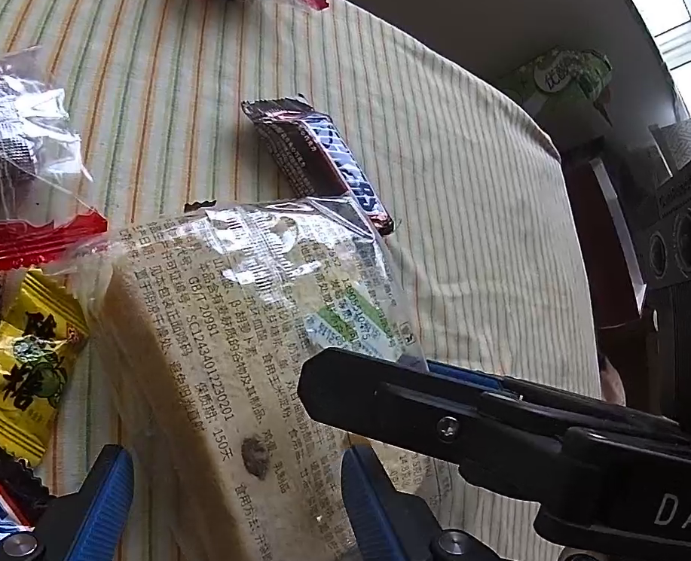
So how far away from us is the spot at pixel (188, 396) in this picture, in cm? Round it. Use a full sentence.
Seen from the camera, the spot at pixel (188, 396) lies at a depth of 10 centimeters.
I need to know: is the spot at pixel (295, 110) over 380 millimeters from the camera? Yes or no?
no
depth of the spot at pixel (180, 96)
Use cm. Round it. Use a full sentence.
The camera is separated from the spot at pixel (180, 96) by 16 centimeters.
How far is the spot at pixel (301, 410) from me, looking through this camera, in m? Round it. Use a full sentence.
The spot at pixel (301, 410) sits 0.12 meters from the camera.
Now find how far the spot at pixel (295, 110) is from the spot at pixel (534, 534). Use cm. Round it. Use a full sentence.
Going straight from the spot at pixel (534, 534) to the spot at pixel (295, 110) covers 27 centimeters.
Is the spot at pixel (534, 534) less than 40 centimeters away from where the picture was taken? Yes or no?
yes
